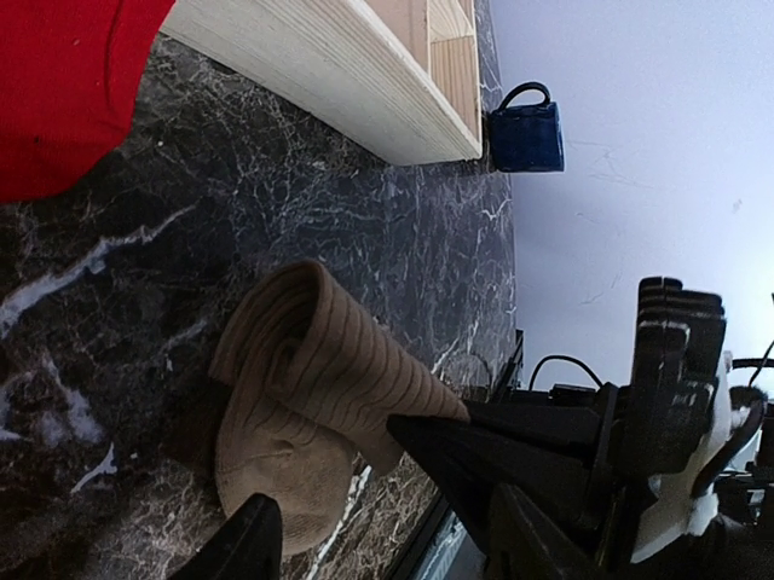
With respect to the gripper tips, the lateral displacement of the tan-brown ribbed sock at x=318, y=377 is 2 centimeters to the left.
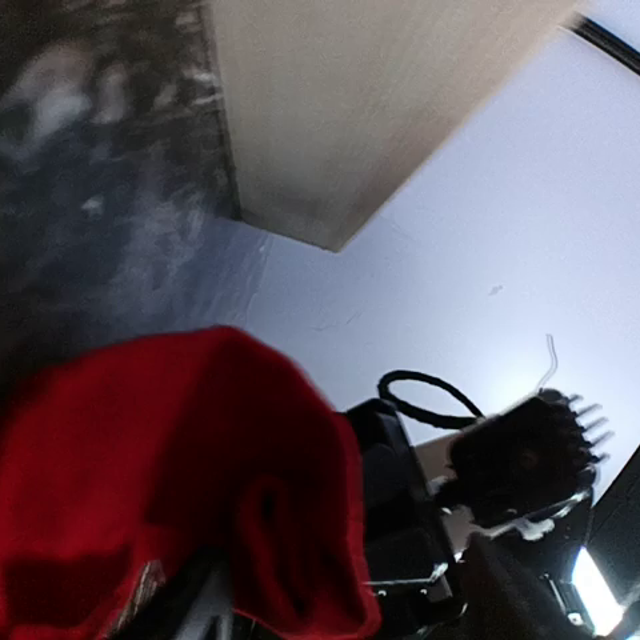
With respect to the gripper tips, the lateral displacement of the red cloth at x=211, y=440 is 3 centimeters to the left.
